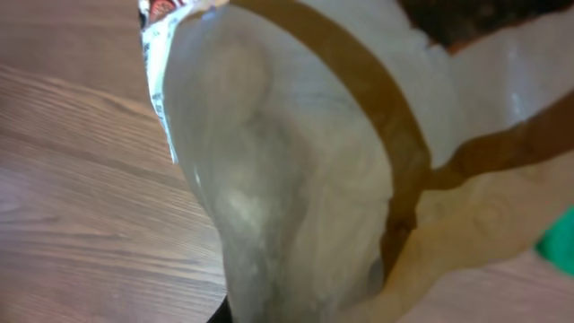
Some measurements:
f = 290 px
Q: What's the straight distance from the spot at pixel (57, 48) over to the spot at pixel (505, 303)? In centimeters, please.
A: around 54.4 cm
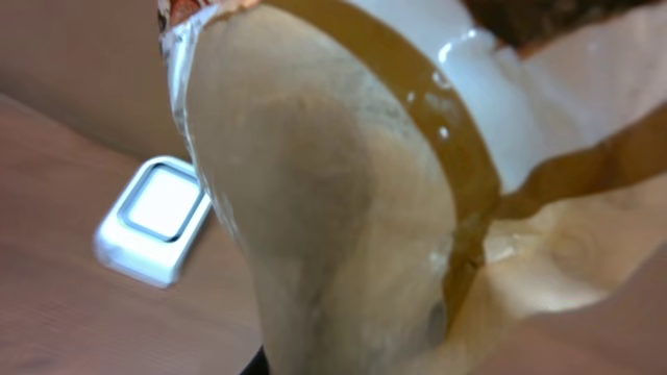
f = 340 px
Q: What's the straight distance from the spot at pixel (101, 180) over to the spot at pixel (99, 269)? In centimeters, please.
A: around 13.0 cm
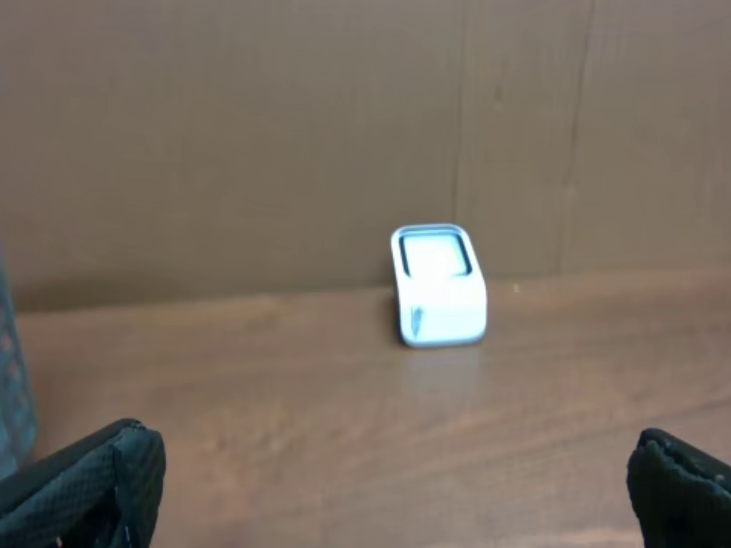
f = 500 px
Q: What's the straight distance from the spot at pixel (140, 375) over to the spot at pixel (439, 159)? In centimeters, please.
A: around 40.0 cm
